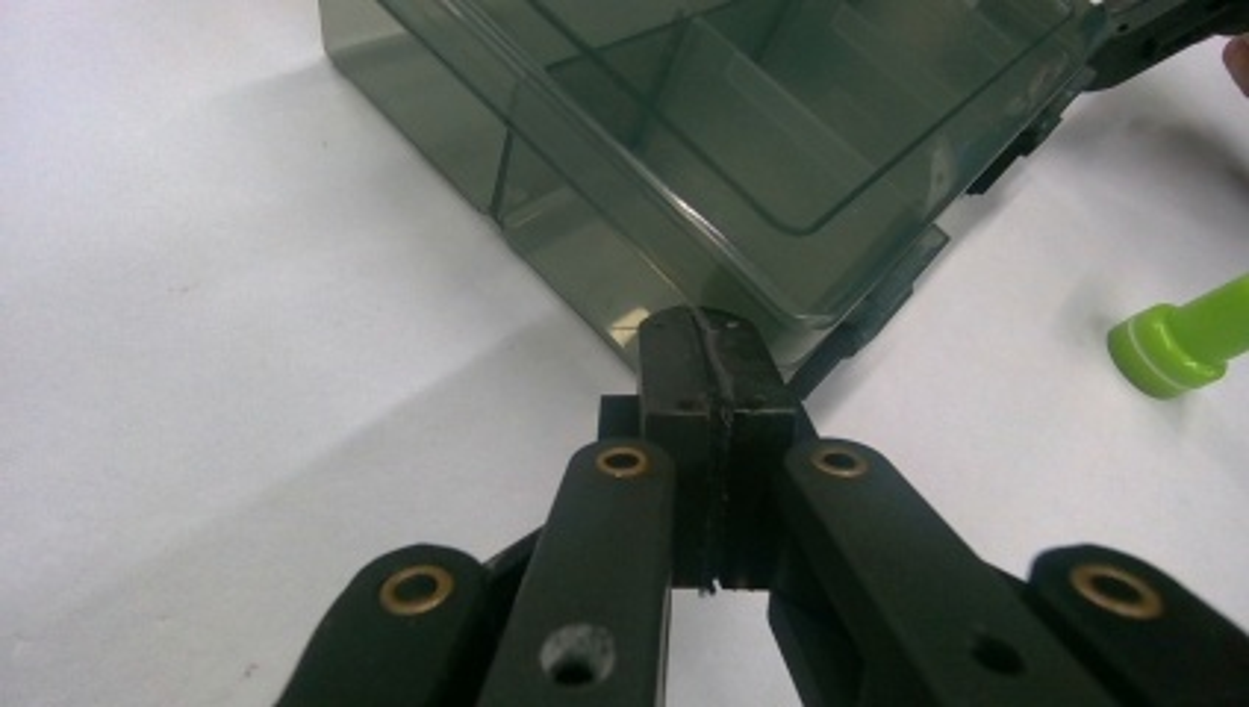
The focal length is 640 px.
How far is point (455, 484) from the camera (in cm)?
11.3
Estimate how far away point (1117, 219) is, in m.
0.238
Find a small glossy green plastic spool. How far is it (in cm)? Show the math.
Pixel: (1176, 346)
Endpoints: (1177, 308), (1202, 383)
Size in the image = sqrt((1202 - 1177)^2 + (383 - 308)^2) = 79 px
Physical size: about 2.2 cm
Distance from the camera = focal length * physical size / size in the image = 640 * 2.2 / 79 = 17.8 cm
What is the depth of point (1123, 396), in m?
0.186
